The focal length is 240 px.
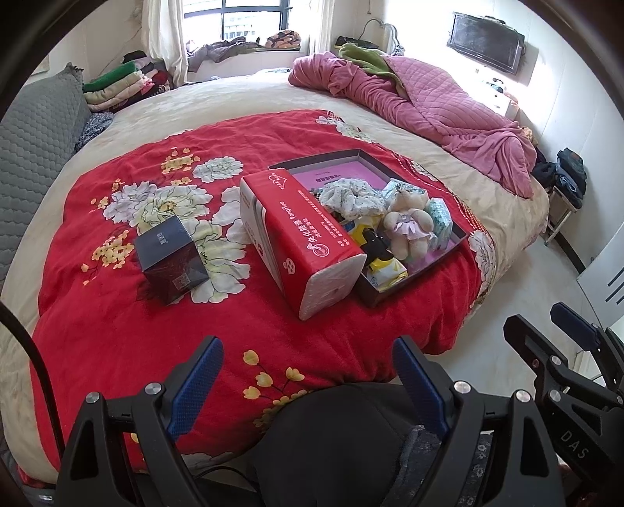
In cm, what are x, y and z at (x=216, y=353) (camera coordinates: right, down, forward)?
(-4.6, 4.0, 10.7)

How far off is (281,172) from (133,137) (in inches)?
30.90

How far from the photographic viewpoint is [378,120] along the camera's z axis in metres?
0.74

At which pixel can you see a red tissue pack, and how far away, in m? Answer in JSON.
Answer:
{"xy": [300, 242], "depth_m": 0.230}

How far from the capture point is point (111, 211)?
0.37 m

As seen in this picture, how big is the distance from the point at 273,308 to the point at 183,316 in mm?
118

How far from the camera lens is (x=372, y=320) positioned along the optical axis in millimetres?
277

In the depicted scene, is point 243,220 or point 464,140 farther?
point 464,140

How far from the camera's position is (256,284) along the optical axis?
0.974 feet

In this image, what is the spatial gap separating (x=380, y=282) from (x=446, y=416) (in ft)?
0.75

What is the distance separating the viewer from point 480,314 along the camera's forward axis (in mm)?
831

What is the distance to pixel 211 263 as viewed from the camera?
31.5 cm

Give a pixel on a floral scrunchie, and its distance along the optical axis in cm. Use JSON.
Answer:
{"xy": [351, 195], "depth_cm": 27.9}

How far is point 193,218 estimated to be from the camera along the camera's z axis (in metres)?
0.35

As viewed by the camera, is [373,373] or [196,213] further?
[196,213]

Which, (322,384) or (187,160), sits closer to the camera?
(322,384)

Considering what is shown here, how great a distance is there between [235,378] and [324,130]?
24.22 inches

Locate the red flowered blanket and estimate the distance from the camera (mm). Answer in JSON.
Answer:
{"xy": [117, 312], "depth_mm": 247}

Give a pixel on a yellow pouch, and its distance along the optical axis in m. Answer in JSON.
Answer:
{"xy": [386, 269], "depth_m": 0.279}

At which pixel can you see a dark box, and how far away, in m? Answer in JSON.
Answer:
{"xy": [172, 257], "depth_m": 0.245}

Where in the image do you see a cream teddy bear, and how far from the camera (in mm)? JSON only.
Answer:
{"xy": [410, 226], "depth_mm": 276}

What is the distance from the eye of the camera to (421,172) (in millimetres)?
496

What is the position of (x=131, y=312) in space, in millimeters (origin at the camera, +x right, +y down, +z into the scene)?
(-240, 53, 253)
